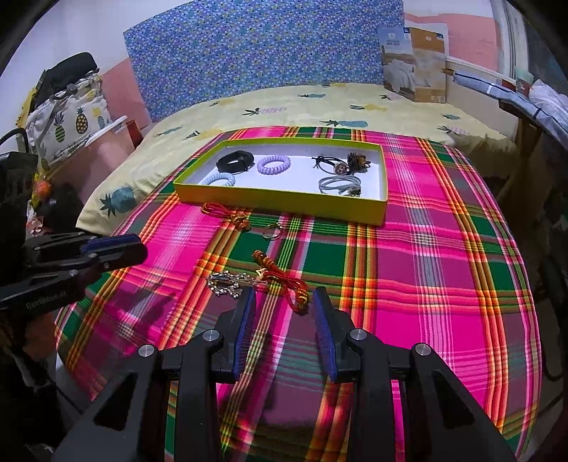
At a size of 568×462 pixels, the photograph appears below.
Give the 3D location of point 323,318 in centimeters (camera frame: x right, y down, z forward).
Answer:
(1.8, 3.6, 9.4)

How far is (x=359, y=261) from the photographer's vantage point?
0.193 meters

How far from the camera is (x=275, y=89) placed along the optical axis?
46.50 inches

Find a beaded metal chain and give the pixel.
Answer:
(224, 283)

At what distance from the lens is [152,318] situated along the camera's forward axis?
173 mm

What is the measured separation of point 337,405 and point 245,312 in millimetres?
94

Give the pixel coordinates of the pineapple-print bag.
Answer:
(67,121)

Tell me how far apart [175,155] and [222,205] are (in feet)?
1.674

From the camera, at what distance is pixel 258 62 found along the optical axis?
3.512 feet

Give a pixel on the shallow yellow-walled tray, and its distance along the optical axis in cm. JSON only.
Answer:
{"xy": [284, 203], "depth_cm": 23.7}

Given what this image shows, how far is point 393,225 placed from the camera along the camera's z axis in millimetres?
216

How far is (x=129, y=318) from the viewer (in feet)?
0.570

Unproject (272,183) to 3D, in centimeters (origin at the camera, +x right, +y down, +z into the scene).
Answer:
(-1.4, -7.6, 29.4)

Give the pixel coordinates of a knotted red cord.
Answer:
(284, 279)

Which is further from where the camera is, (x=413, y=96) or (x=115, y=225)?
(x=413, y=96)

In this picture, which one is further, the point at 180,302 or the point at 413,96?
the point at 413,96

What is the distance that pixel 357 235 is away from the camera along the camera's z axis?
214 millimetres

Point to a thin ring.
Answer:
(272, 231)

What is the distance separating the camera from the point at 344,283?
181 millimetres

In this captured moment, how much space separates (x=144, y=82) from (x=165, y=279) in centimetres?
160.5

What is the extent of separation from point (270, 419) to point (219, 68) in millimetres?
1608

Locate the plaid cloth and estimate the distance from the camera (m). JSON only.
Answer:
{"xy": [426, 267], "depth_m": 0.177}

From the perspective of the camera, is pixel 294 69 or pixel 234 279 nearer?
pixel 234 279
